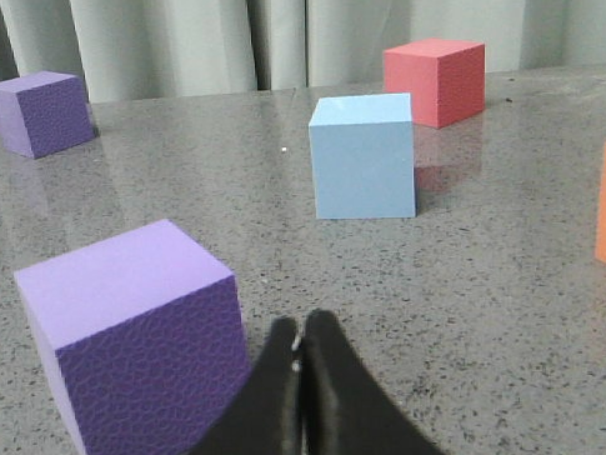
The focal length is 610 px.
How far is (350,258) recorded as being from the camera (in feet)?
1.10

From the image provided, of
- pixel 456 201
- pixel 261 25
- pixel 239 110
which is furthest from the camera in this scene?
pixel 261 25

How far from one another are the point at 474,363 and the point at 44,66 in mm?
635

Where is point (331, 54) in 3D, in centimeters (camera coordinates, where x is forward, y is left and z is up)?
(67.2, -3.2, 19.2)

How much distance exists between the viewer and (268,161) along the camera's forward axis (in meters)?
0.48

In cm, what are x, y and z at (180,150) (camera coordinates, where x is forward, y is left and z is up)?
(52.2, 10.5, 6.6)

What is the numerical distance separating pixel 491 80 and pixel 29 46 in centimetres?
51.2

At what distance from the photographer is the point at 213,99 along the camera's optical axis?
66.8cm

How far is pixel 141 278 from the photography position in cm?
21.5

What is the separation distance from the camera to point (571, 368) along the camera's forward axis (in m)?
0.24

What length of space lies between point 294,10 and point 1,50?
35.3 centimetres

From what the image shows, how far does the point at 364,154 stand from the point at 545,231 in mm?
108

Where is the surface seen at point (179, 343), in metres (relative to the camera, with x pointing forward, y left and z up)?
(0.207, 0.041, -0.038)

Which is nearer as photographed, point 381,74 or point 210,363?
point 210,363

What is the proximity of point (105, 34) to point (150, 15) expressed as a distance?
0.05 m

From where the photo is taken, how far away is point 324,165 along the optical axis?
0.36 m

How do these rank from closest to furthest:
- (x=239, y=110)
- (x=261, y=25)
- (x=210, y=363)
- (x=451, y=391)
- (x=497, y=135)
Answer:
1. (x=210, y=363)
2. (x=451, y=391)
3. (x=497, y=135)
4. (x=239, y=110)
5. (x=261, y=25)

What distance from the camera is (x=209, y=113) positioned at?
0.62 m

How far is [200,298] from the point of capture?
206 mm

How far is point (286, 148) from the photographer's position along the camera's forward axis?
1.655 feet

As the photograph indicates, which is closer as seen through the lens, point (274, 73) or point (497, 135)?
point (497, 135)

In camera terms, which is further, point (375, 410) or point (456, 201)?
point (456, 201)

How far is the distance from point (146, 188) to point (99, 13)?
0.31m
